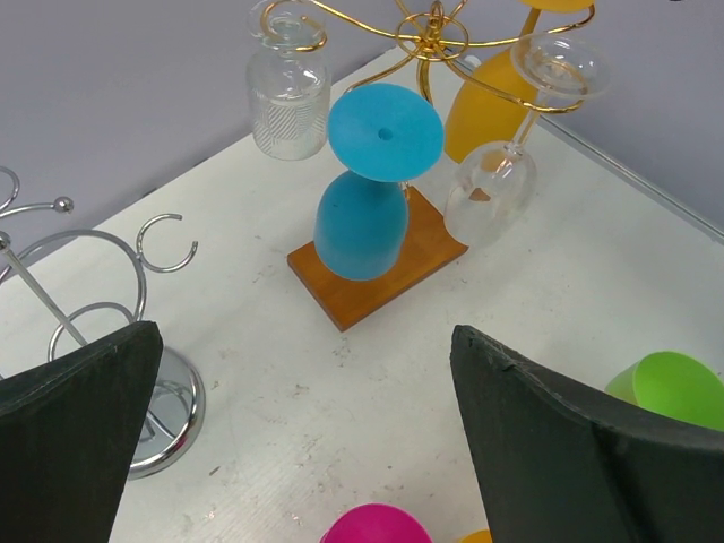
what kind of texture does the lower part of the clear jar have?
fine ridged lines

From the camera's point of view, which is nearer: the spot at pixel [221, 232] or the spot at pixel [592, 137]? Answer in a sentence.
The spot at pixel [221, 232] and the spot at pixel [592, 137] differ in depth, and the closer of them is the spot at pixel [221, 232].

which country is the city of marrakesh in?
marrakesh is in morocco.

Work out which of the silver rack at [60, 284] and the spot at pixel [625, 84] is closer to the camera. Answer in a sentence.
Between the silver rack at [60, 284] and the spot at pixel [625, 84], the lens is nearest to the silver rack at [60, 284].

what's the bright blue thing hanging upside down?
a blue goblet

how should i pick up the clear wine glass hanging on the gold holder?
grip it gently and slide its stem out of the holder's open loop before lifting it away.

